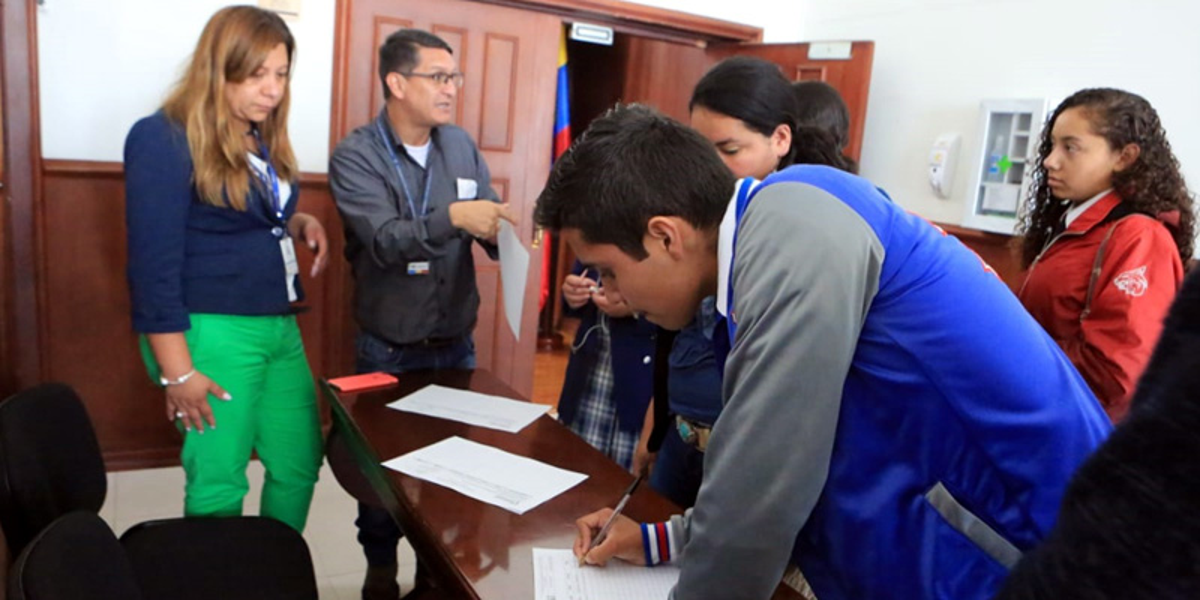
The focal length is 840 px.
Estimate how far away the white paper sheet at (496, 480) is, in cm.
145.2
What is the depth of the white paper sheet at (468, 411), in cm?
180.9
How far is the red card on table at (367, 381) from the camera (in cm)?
193.3
